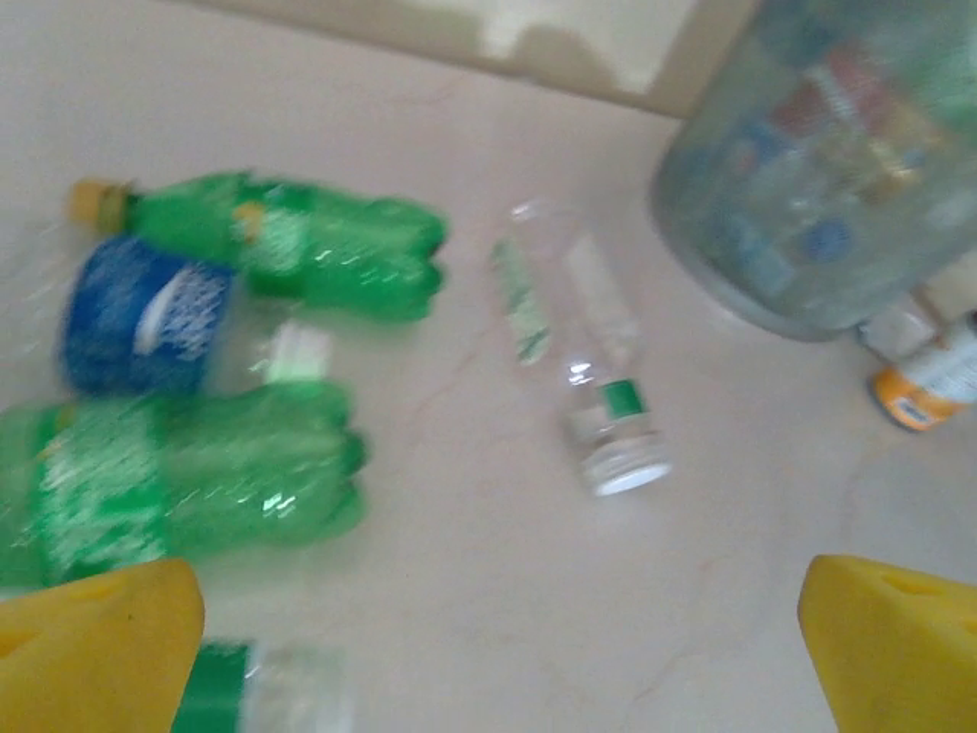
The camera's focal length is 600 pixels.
For the green label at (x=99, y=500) versus the green bottle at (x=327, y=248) in the camera frame, the vertical direction is down.
With respect to the fingertips, the green label shows up on the left side of the frame.
For the green bottle to line up with the gripper, a person would need to move it in this view to the right.
Pushing the green label to the green bottle moves it, in depth from the camera, farther
